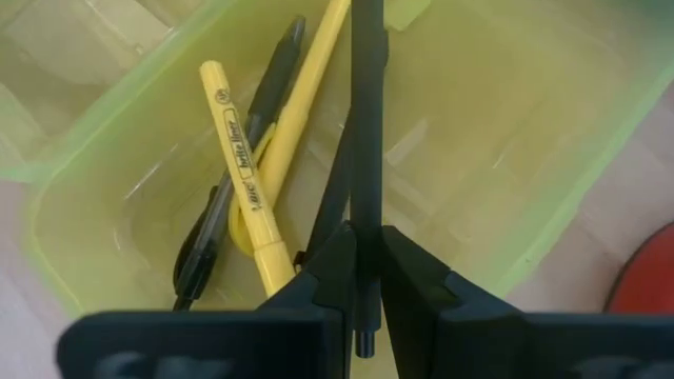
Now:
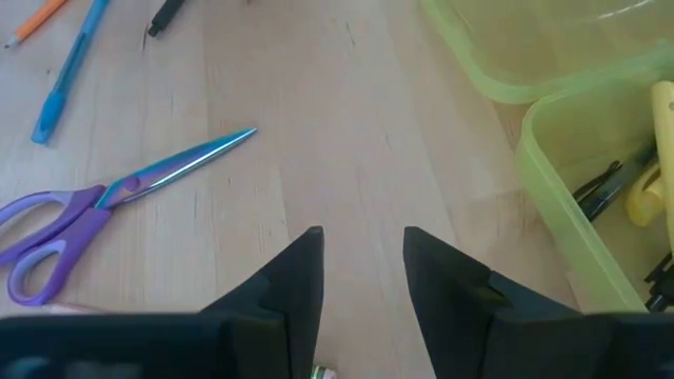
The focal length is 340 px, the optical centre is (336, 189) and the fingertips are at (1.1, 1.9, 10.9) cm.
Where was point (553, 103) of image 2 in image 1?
[61, 174]
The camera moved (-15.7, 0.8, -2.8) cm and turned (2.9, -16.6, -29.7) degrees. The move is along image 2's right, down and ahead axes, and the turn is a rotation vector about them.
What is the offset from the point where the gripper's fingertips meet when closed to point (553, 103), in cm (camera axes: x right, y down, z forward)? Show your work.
Match in image 1: (61, 174)
Lens distortion: small
With the camera's turn undone = (61, 174) rotated by (-2.9, 16.6, 29.7) degrees = (225, 101)
Shift in x = 225 − 553 = -328 px
Pixels from centre = 225 − 336 = -111 px
Depth = (focal length × move right − pixels from centre × move ahead) ÷ shift = (340 × (-15.7) − (-111) × (-2.8)) ÷ (-328) = (-5338 − 310.8) ÷ (-328) = -5648.8 ÷ (-328) = 17.2 cm
Right of the camera = (x − centre x) × depth ÷ focal length = (553 − 336) × 17.2 ÷ 340 = 11.0 cm
Down from the camera = (y − centre y) × depth ÷ focal length = (103 − 189) × 17.2 ÷ 340 = -4.4 cm
From the fingertips = (right, down, depth) − fingertips = (11.0, -4.4, 17.2) − (1.1, 1.9, 10.9) = (9.9, -6.3, 6.3) cm
Is that point where the fingertips would close? no
